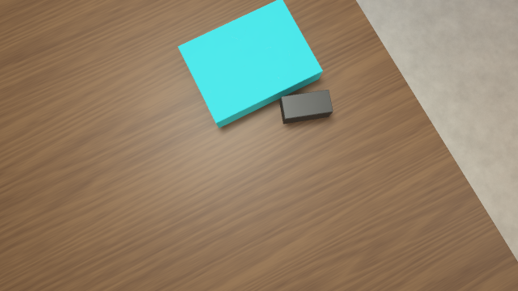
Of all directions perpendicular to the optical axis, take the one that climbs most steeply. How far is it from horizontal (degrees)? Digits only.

9

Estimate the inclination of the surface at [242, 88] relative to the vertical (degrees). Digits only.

90

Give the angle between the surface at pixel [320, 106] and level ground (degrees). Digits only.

0

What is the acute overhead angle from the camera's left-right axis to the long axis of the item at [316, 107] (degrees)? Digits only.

9

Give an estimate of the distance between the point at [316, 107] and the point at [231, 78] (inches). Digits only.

5

